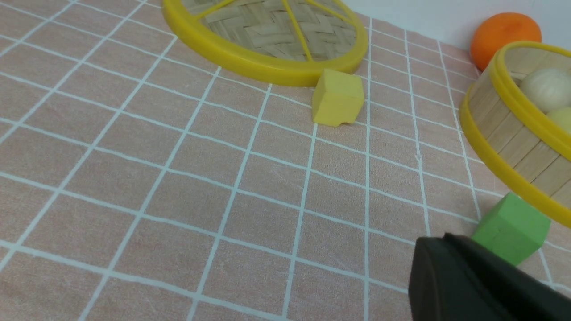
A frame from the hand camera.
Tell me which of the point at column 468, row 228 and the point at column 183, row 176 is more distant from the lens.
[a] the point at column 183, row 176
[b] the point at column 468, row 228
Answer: b
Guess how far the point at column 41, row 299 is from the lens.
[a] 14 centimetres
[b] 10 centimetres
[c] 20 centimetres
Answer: c
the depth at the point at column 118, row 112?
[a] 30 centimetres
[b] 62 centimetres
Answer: a
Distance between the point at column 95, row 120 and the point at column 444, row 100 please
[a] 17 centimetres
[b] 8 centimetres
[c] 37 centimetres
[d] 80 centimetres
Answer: c
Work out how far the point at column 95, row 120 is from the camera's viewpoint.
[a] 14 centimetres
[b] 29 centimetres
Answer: b
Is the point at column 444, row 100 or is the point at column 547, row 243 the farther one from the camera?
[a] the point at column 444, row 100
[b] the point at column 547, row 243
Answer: a
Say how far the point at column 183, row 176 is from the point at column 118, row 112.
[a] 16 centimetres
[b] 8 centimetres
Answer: b
